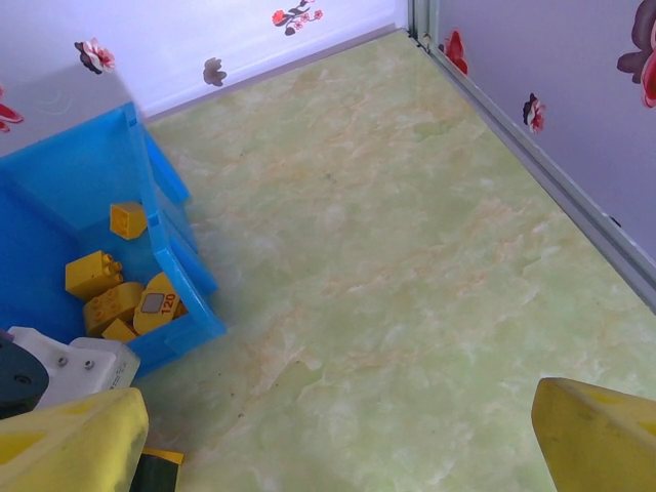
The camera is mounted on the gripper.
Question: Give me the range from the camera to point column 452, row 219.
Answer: 39 cm

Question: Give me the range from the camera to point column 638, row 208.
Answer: 38 cm

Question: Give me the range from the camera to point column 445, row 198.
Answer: 40 cm

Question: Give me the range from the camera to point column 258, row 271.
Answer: 40 cm

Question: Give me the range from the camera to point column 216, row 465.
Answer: 31 cm

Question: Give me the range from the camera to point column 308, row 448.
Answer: 30 cm

